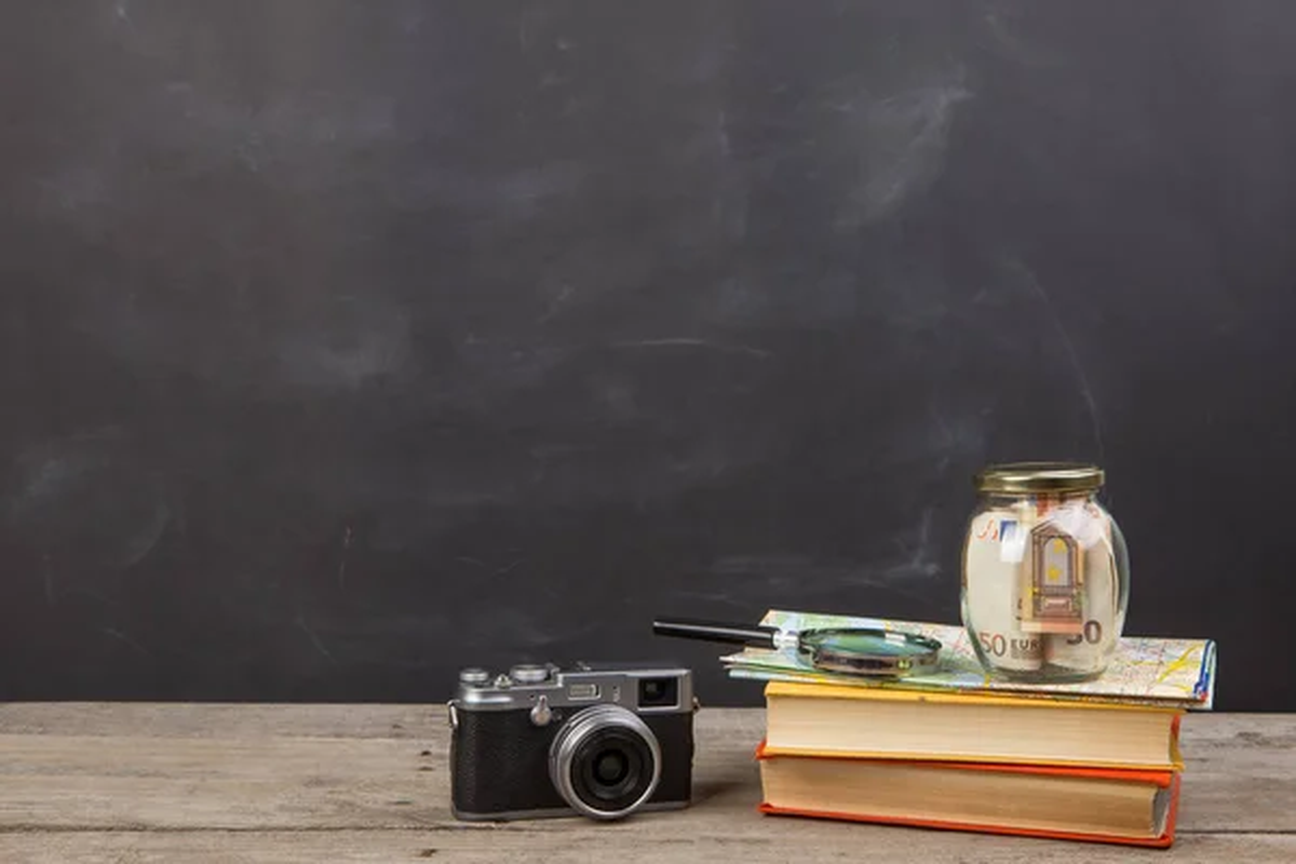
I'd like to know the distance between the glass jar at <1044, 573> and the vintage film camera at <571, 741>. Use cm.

24.8

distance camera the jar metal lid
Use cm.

112.5

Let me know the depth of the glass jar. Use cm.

112.1

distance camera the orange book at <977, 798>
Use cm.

112.8

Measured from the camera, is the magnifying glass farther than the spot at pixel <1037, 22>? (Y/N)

N

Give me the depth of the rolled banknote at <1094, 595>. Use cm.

112.4

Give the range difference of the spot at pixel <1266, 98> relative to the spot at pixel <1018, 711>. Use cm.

41.0

